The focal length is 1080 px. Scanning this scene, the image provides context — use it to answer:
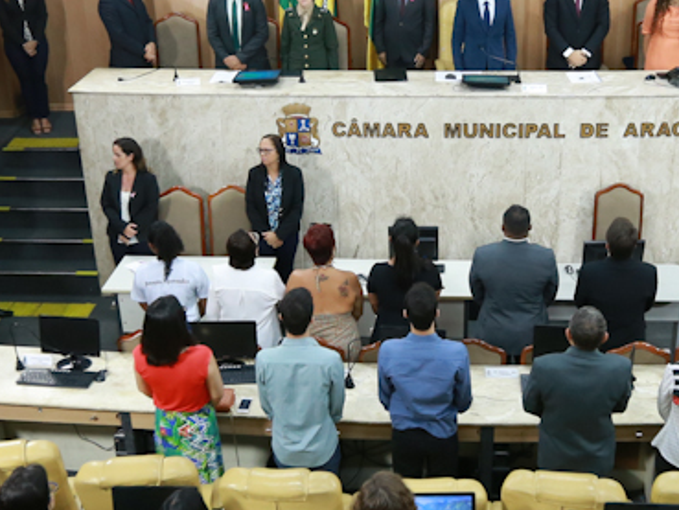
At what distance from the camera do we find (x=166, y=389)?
5225 mm

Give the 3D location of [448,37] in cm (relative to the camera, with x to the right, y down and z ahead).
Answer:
(107, -207, 1066)

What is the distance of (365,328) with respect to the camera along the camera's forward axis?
27.2ft

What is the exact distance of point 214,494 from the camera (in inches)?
192

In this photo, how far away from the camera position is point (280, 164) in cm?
813

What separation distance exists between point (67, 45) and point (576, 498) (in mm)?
8784

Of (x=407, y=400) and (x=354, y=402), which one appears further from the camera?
(x=354, y=402)

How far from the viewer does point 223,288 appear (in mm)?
6603

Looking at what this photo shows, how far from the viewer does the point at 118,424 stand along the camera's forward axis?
6.28m

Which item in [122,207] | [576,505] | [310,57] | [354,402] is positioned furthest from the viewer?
[310,57]

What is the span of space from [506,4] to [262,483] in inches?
233

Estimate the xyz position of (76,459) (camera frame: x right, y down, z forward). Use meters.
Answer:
(-1.55, 1.24, 6.75)

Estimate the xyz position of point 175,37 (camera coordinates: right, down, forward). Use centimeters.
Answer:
(-149, -203, 1101)

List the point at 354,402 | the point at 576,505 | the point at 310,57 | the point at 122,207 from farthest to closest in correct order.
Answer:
the point at 310,57
the point at 122,207
the point at 354,402
the point at 576,505

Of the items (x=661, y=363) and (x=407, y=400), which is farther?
(x=661, y=363)

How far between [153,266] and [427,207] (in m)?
2.79

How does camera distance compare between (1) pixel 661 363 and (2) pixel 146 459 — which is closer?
(2) pixel 146 459

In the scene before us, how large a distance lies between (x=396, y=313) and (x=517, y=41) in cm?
497

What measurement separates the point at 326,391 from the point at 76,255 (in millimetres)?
4933

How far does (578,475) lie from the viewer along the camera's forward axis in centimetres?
459

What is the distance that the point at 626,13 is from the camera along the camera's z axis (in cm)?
1141

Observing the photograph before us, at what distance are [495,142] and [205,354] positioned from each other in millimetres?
4012

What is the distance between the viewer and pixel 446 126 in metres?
8.52
